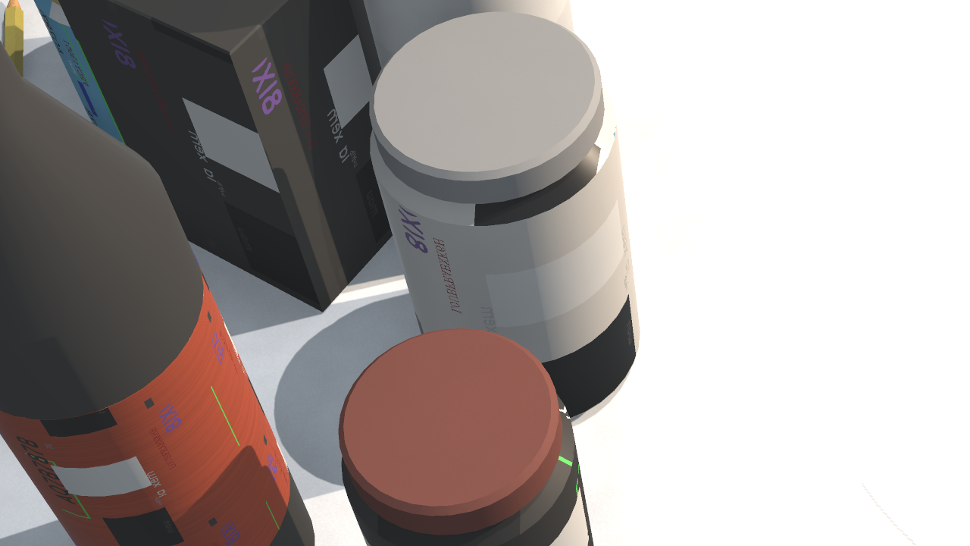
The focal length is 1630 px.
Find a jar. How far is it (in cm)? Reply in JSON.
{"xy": [461, 447], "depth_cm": 47.5}
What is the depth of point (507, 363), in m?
0.492
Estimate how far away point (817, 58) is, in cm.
71.7
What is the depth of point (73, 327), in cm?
43.6
